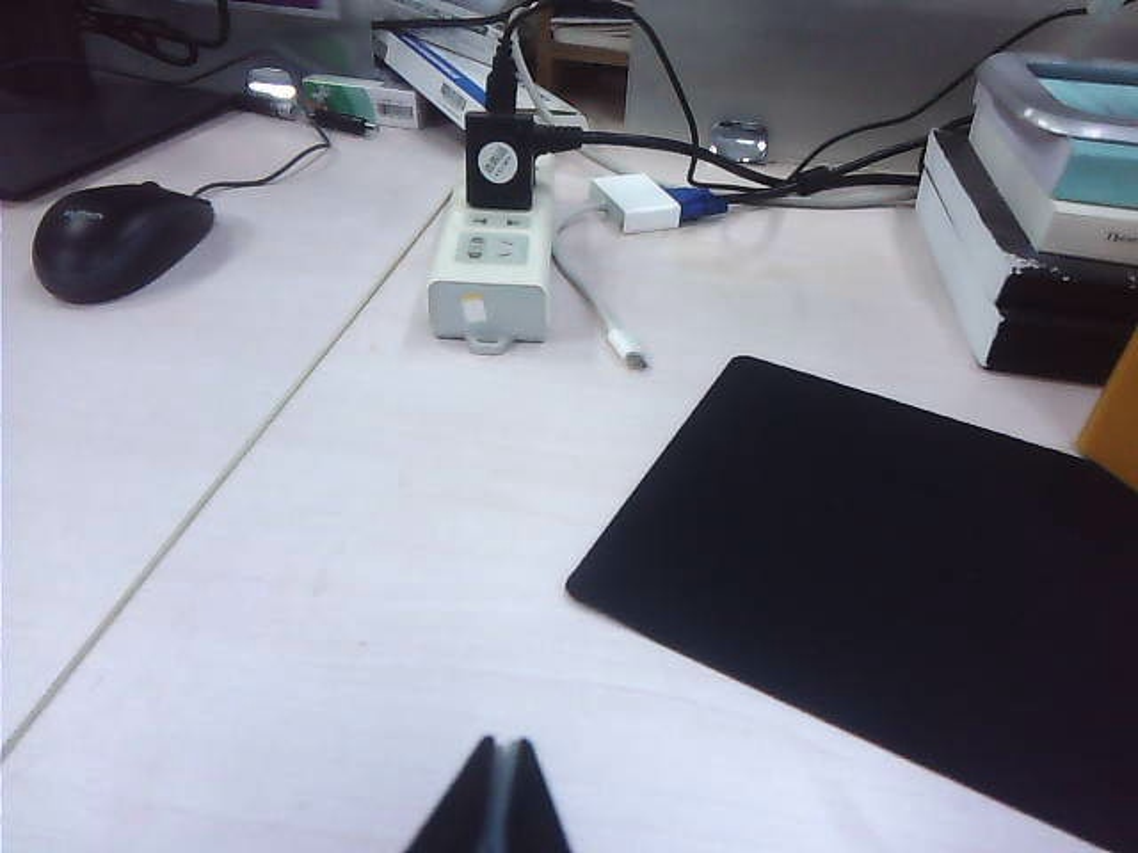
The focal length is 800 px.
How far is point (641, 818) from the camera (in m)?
0.212
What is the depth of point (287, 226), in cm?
48.6
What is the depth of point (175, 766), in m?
0.217
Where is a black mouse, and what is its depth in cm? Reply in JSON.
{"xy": [104, 240], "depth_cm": 39.9}
